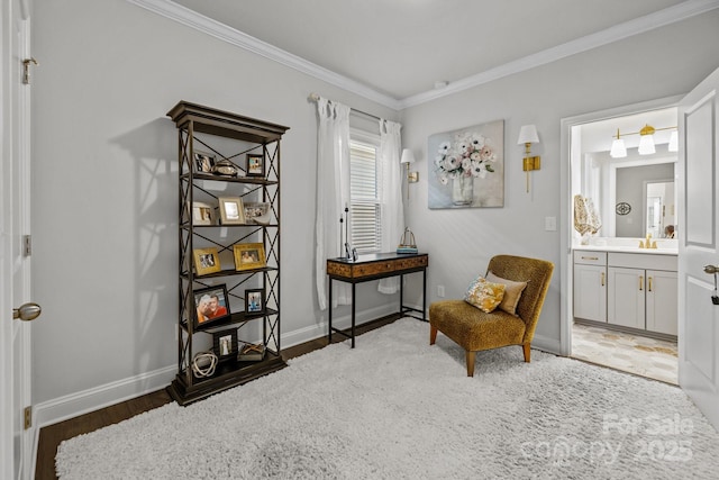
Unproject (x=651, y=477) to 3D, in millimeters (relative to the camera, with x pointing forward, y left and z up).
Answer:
(1594, -1344, -1093)

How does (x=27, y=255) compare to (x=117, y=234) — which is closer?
(x=27, y=255)

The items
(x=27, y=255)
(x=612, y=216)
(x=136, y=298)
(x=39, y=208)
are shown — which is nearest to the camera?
(x=27, y=255)

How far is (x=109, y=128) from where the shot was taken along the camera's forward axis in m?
2.20

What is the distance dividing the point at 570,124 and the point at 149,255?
3.50 m

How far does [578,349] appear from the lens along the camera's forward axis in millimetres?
3297

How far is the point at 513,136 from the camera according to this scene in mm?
3355

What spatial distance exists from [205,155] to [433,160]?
8.24 feet

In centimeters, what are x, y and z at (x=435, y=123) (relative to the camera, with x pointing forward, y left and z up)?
(398, -87, 135)

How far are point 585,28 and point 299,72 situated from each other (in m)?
2.41

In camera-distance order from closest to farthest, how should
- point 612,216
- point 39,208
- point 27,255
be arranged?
point 27,255 < point 39,208 < point 612,216

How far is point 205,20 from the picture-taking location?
2564 mm

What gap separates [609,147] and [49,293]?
5.49m

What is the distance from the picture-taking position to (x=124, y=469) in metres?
1.64

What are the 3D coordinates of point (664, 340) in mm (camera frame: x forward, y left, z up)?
(3486, -3076, -1008)

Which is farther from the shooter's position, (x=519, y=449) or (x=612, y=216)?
(x=612, y=216)

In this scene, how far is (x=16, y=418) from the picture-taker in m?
1.13

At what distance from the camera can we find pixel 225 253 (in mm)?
2732

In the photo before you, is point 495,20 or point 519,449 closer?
point 519,449

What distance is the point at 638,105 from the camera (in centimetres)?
266

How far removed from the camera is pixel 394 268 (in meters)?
3.56

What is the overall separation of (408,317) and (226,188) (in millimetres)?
2516

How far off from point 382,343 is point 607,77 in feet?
9.67
